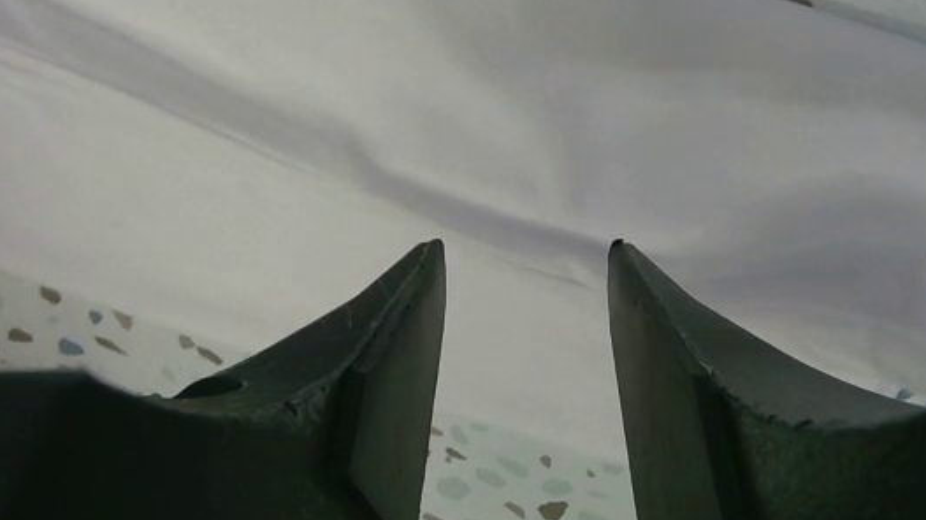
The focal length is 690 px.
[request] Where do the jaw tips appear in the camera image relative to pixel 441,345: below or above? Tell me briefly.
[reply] In the camera image, the jaw tips are above pixel 441,345.
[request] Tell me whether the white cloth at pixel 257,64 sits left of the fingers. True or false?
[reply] true
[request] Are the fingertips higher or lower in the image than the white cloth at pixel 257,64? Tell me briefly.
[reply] The fingertips are lower in the image.
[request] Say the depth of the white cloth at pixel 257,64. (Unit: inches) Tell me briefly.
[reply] From the viewpoint of this photo, the white cloth at pixel 257,64 is 9 inches away.
